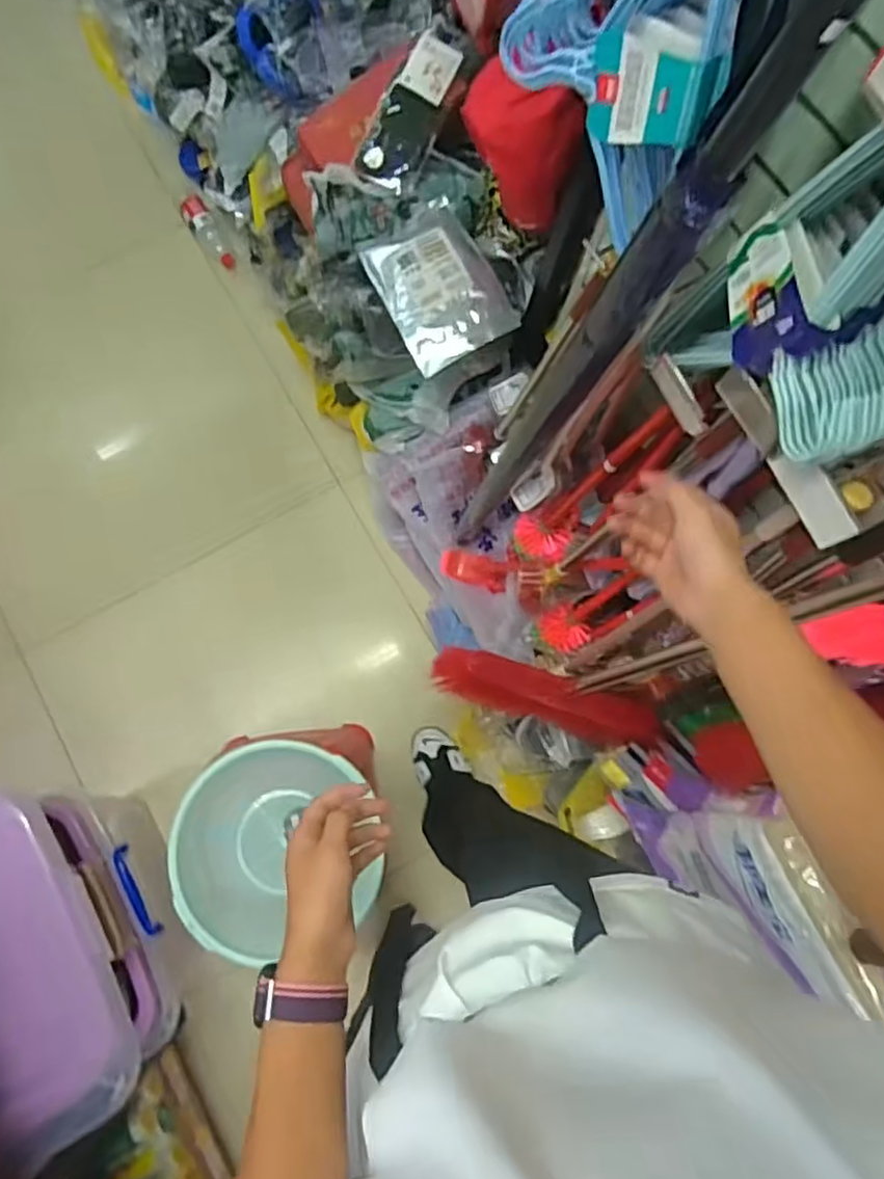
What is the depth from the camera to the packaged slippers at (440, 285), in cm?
112.5
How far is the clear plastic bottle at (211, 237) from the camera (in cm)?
164.4
